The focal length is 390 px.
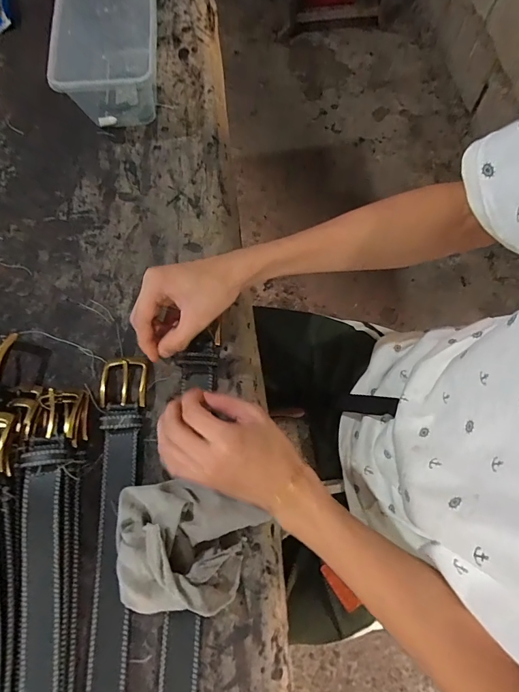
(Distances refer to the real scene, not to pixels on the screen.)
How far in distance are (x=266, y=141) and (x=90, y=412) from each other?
1.347 metres

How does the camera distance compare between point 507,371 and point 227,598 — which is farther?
point 227,598

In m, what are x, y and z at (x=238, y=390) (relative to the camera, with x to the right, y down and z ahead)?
(-0.022, 0.047, 0.414)

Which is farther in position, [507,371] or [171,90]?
[171,90]

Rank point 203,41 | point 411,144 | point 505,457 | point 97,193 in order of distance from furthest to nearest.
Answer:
point 411,144
point 203,41
point 97,193
point 505,457

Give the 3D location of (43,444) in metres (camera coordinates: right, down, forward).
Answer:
(-0.199, 0.091, 0.364)

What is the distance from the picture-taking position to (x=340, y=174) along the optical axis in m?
1.460

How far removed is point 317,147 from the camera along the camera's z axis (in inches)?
57.70

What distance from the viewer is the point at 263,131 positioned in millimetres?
1445

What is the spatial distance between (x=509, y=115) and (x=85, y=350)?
4.694ft

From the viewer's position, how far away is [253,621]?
1.143 ft

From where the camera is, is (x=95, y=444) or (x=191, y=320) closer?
(x=191, y=320)

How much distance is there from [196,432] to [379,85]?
170.7 centimetres

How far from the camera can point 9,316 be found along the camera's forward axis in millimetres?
441

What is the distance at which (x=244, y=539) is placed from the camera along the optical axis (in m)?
0.368

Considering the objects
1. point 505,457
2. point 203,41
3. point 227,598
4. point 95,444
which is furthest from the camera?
point 203,41

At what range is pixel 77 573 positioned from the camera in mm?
366

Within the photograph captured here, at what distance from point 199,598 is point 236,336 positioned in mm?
242

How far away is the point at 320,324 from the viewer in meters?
0.584

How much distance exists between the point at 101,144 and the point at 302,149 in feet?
3.747

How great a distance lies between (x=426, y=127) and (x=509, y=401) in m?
1.547

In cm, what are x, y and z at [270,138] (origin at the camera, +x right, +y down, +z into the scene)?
(3.9, -77.2, 145.6)

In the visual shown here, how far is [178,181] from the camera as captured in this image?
1.585ft
